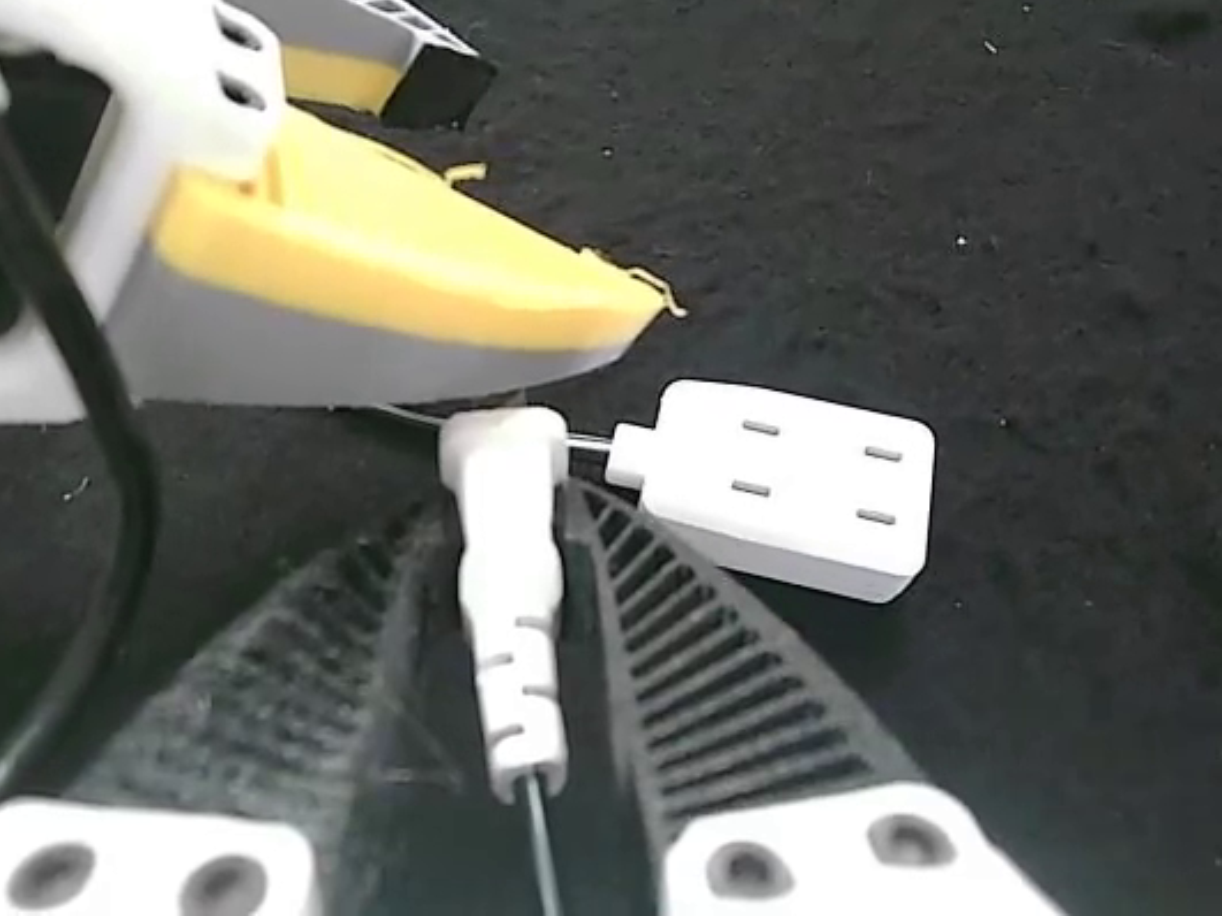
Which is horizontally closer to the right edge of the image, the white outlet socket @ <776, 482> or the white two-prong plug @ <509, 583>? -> the white outlet socket
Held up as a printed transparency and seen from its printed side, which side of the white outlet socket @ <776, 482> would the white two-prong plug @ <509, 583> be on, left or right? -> left
